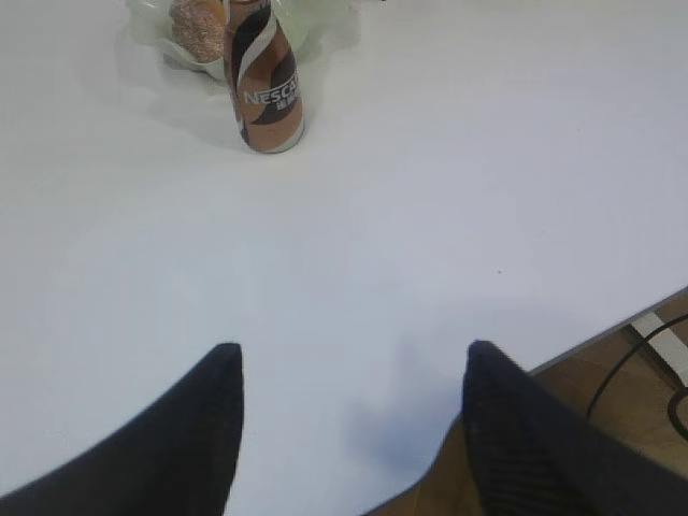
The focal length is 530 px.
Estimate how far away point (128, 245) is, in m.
0.41
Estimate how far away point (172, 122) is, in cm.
49.3
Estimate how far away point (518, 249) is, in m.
0.39
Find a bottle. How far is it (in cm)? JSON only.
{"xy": [261, 75], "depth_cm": 40.0}
